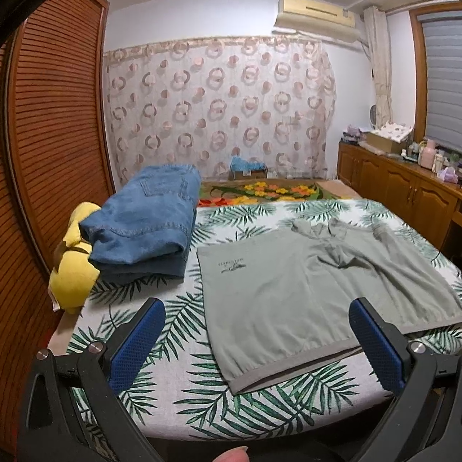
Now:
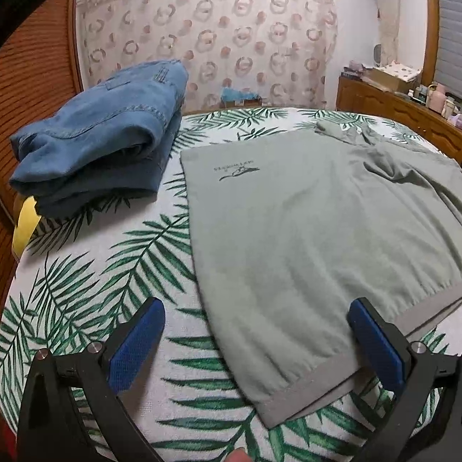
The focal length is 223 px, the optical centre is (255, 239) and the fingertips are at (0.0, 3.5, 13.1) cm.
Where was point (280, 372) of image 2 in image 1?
[240, 368]
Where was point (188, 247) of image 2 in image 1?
[202, 312]
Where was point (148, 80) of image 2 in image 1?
[175, 197]
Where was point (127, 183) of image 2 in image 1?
[165, 271]
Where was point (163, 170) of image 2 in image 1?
[186, 261]
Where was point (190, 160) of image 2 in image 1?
[203, 255]
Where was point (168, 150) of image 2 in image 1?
[189, 246]
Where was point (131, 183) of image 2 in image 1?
[168, 271]
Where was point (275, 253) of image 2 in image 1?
[247, 318]
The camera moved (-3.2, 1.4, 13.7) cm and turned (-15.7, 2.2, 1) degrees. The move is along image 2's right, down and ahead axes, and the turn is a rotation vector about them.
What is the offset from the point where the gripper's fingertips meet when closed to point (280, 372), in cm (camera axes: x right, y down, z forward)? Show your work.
Same point in image 1: (240, 368)
Lens distortion: too large to triangulate
Estimated depth ≈ 8.8 cm
Right of the camera ≈ 1.1 cm
Down from the camera ≈ 6.1 cm
Offset = (right, down, depth) - fingertips = (1.1, 6.1, 8.8) - (0.0, 3.5, 13.1) = (1.1, 2.6, -4.3) cm
Between the fingers? maybe
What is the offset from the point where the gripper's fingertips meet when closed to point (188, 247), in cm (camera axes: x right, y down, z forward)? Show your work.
Same point in image 1: (202, 312)
Lens distortion: small
Without the rotation = (202, 312) rotated by (15.7, -2.2, -1) degrees = (196, 250)
Shift in x = 196 - 188 = 8 px, too small to triangulate
Estimated depth ≈ 14.3 cm
Right of the camera ≈ -4.5 cm
Down from the camera ≈ 0.6 cm
Offset = (right, down, depth) - fingertips = (-4.5, 0.6, 14.3) - (0.0, 3.5, 13.1) = (-4.5, -2.9, 1.2) cm
Between the fingers? no
